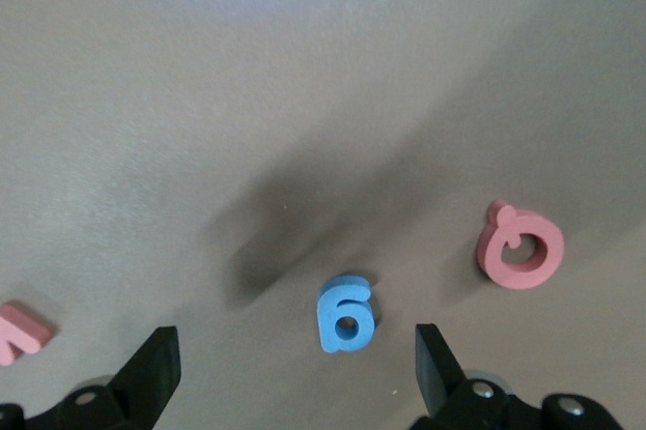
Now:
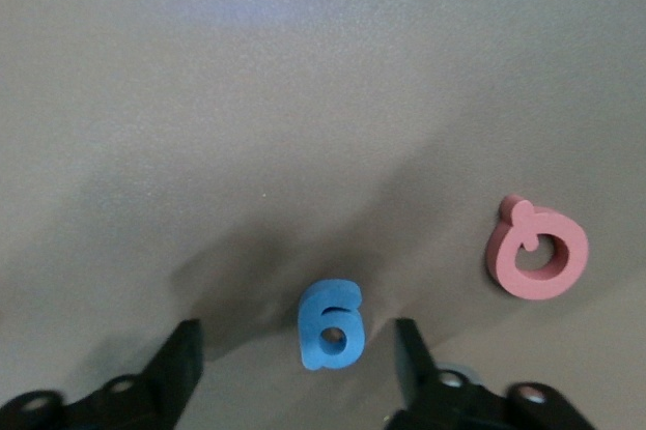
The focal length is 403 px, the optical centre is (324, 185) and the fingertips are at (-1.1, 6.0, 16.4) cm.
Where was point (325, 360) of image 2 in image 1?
[340, 344]
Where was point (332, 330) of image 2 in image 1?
[346, 318]
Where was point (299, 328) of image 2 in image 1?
[318, 318]
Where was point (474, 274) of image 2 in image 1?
[466, 266]
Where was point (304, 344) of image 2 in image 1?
[322, 331]
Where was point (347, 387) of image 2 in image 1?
[360, 365]
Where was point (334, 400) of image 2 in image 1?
[348, 376]
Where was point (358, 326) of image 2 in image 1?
[368, 316]
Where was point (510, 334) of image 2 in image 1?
[499, 317]
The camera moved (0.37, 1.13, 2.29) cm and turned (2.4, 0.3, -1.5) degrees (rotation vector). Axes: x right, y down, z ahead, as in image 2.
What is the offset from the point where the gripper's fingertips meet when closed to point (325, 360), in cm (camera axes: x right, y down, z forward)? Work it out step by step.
In image 1: (340, 344)
Lens distortion: small
Without the rotation = (340, 344) rotated by (-2.4, -0.3, 1.5) degrees = (334, 364)
Shift in x = 334 - 325 = 9 px, too small to triangulate
Estimated depth ~ 14.7 cm
Right of the camera = (x - centre x) * depth / focal length = (325 - 324) * 14.7 / 403 = 0.0 cm
Down from the camera = (y - centre y) * depth / focal length = (360 - 185) * 14.7 / 403 = 6.4 cm
Offset = (right, down, depth) - fingertips = (0.0, 6.4, 14.7) - (-1.1, 6.0, 16.4) = (1.1, 0.4, -1.7) cm
Would closing now pinch that exact spot? yes
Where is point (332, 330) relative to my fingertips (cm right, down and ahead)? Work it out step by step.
In image 1: (346, 318)
Lens distortion: small
Without the rotation = (346, 318) rotated by (-2.4, -0.3, 1.5) degrees = (340, 337)
Shift in x = 340 - 332 = 8 px, too small to triangulate
Estimated depth ~ 15.0 cm
Right of the camera = (x - centre x) * depth / focal length = (332 - 324) * 15.0 / 403 = 0.3 cm
Down from the camera = (y - centre y) * depth / focal length = (330 - 185) * 15.0 / 403 = 5.4 cm
Offset = (right, down, depth) - fingertips = (0.3, 5.4, 15.0) - (-1.1, 6.0, 16.4) = (1.4, -0.6, -1.4) cm
Would closing now pinch that exact spot? yes
